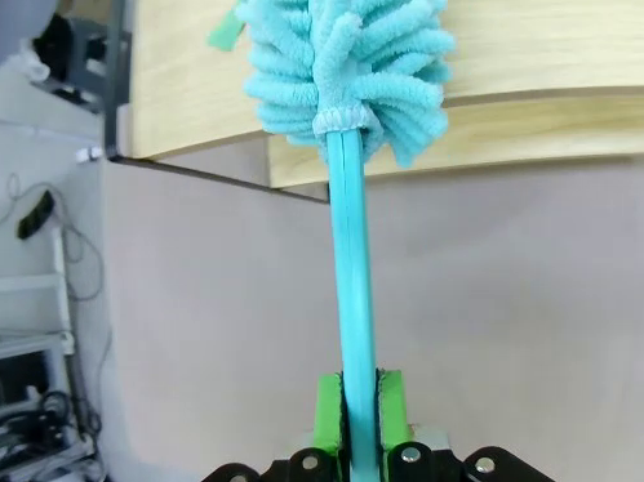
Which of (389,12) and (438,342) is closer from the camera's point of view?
(389,12)

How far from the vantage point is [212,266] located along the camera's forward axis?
0.641 metres

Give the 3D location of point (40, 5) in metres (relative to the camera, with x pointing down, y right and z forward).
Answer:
(-1.300, -1.527, 2.000)

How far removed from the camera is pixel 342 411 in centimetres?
12.5

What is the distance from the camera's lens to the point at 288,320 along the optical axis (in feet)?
1.963

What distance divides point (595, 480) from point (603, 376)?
13.6cm

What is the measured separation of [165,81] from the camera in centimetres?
25.0

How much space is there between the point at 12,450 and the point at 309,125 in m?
2.277

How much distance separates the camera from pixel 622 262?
0.450 m

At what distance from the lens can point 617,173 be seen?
1.484ft

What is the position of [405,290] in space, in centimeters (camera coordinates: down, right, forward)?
(5.8, 9.9, 54.3)

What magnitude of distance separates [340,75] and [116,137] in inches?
6.43

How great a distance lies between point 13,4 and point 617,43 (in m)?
3.093

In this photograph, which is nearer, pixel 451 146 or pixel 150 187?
pixel 451 146

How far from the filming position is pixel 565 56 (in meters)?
0.173

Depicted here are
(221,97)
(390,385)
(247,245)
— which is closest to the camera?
(390,385)

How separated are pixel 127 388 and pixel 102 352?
1387 millimetres

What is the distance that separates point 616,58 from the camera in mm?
164

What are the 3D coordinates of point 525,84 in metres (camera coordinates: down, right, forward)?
(-0.068, 0.086, 0.180)

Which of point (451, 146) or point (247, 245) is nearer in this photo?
point (451, 146)

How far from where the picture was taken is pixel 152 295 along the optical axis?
0.682 meters

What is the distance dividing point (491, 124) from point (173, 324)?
0.523m

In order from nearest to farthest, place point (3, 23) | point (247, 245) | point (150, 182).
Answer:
point (247, 245)
point (150, 182)
point (3, 23)
